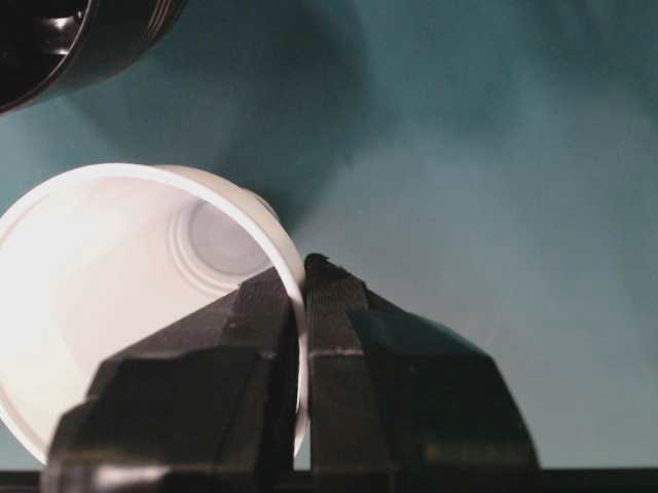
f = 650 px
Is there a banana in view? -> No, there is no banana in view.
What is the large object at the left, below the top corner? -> A white cup
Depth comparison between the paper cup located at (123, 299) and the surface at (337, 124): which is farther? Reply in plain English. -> the surface at (337, 124)
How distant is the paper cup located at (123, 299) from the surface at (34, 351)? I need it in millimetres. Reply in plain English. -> That's roughly 25 mm.
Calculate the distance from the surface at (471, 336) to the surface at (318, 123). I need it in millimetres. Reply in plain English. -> approx 85 mm
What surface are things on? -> They are on a plain, blue-green surface.
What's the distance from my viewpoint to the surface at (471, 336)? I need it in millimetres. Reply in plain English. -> 213 mm, roughly.
